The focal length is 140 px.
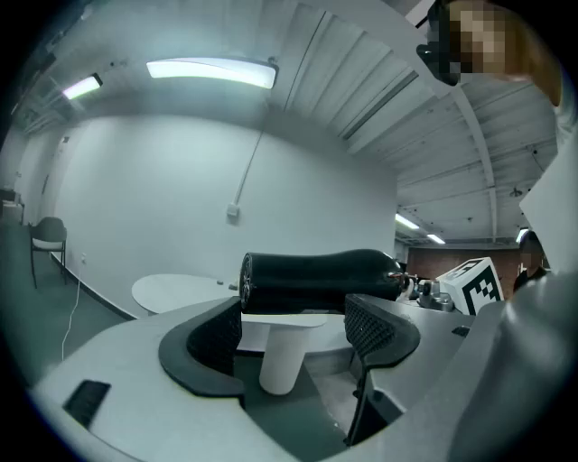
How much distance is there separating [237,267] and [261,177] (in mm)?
857

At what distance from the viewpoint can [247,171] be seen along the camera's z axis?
119.6cm

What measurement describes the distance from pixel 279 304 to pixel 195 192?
1.347m

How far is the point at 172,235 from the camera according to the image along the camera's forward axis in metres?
0.973

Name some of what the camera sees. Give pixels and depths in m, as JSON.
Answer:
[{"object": "barrel", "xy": [316, 281], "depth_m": 0.087}, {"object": "round white table", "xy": [175, 290], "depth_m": 0.618}]

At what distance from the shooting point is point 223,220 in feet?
3.654

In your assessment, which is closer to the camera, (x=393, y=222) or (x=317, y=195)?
(x=317, y=195)

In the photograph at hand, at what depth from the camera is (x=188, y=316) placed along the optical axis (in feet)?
0.150

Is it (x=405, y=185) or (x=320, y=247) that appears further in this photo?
(x=405, y=185)

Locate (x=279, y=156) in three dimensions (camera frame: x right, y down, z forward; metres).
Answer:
(-0.124, -0.755, 1.300)

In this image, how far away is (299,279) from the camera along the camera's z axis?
85mm

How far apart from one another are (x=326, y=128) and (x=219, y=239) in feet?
5.906

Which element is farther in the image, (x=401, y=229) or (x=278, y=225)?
(x=401, y=229)

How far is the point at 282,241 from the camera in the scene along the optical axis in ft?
4.097

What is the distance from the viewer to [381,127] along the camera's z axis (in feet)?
3.538

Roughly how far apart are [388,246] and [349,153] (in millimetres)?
1395

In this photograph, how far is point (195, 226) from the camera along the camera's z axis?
3.411 feet

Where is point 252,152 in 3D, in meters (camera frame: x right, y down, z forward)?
(-0.388, -0.765, 1.222)
